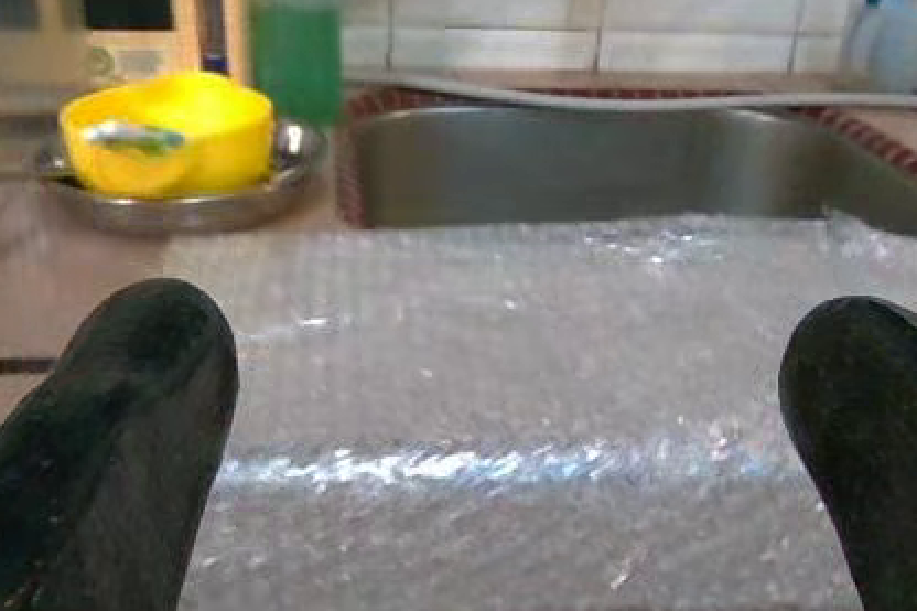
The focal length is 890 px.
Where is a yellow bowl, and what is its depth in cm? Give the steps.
Pixel: (236, 124)
Opposite edges: (66, 146), (272, 125)
Apparent span = sqrt((272 - 66)^2 + (146 - 125)^2) = 207 px
Actual span: about 10.1 cm
Distance = focal length * actual span / apparent span = 890 * 10.1 / 207 = 43.4 cm
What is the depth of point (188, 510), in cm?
8.7
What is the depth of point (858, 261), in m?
0.41
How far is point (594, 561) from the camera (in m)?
0.30
